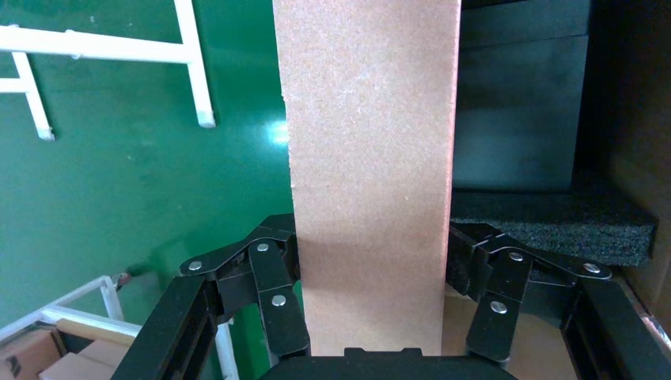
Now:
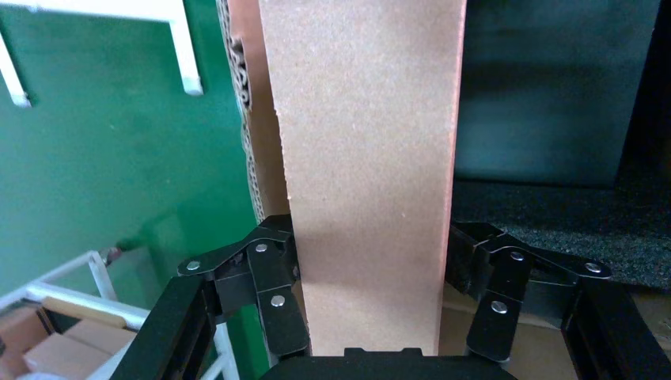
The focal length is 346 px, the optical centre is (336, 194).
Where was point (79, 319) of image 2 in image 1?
[92, 340]
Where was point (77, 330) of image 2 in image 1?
[90, 350]
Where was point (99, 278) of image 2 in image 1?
[109, 302]
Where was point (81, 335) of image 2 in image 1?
[93, 354]
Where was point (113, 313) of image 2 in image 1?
[124, 333]
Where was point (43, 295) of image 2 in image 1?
[58, 318]
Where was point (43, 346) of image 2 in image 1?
[58, 365]
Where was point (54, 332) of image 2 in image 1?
[67, 352]
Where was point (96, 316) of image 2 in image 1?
[108, 336]
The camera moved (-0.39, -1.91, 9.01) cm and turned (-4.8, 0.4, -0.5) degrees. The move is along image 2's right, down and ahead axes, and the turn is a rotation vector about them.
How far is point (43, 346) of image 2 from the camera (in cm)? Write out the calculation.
Same point in image 1: (58, 365)
Lens distortion: small
With the camera's turn undone = (58, 365) rotated by (4.8, -0.4, 0.5) degrees = (63, 329)
Disparity in x = 63 - 43 = 20 px
Pixels from centre = 63 - 336 = -273 px
Depth = (focal length * move right - pixels from centre * move ahead) / disparity = (346 * (-0.39) - (-273) * 9.01) / 20 = (-134.94 - (-2459.73)) / 20 = 2324.79 / 20 = 116.2 cm
